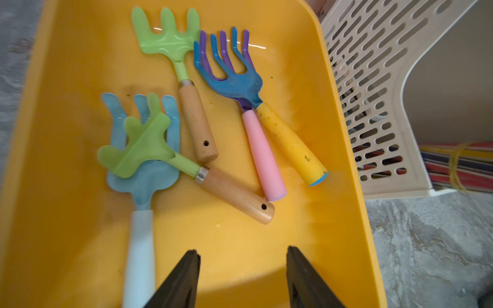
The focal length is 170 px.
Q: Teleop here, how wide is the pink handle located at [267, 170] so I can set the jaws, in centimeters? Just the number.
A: 2
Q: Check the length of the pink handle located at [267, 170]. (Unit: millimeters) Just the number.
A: 101
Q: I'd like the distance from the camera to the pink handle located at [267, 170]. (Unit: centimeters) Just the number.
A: 19
